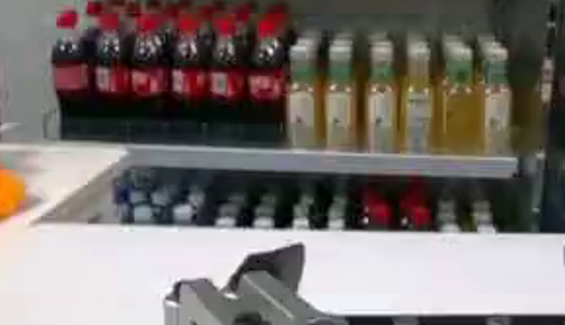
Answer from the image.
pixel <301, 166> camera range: 1.195 metres
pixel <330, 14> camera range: 1.437 metres
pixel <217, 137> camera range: 1.244 metres
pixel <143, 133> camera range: 1.260 metres
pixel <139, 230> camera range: 0.718 metres
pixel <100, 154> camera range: 0.996 metres
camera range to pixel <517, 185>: 1.146 metres
